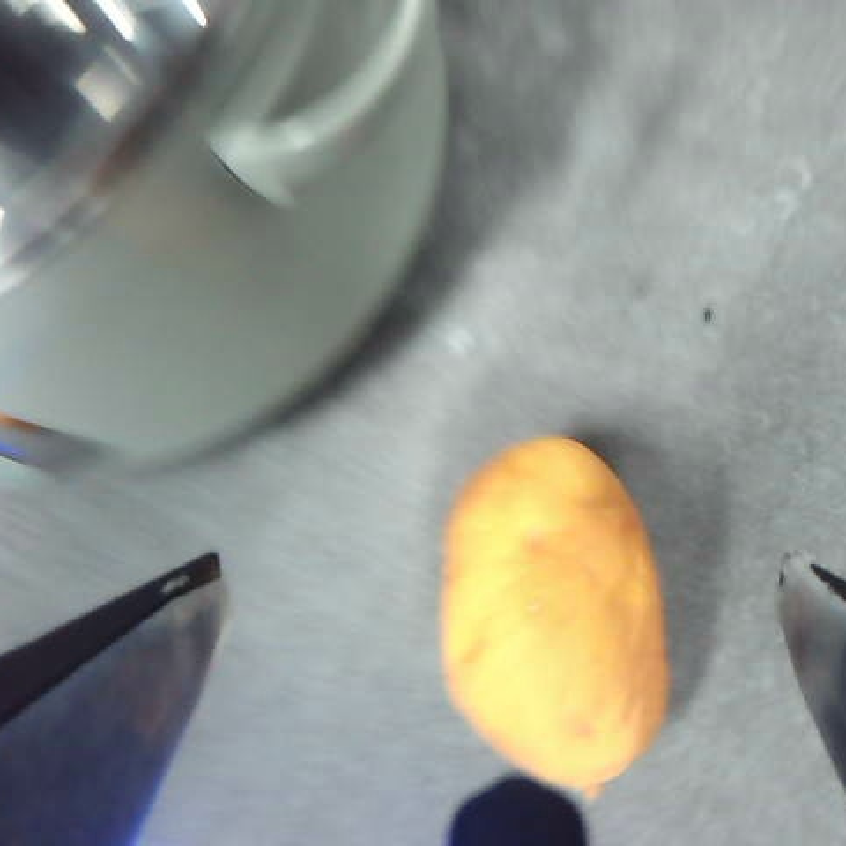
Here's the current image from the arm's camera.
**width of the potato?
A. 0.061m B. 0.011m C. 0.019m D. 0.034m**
A

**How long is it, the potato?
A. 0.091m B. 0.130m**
A

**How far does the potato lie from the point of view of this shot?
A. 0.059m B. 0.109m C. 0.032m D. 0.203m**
D

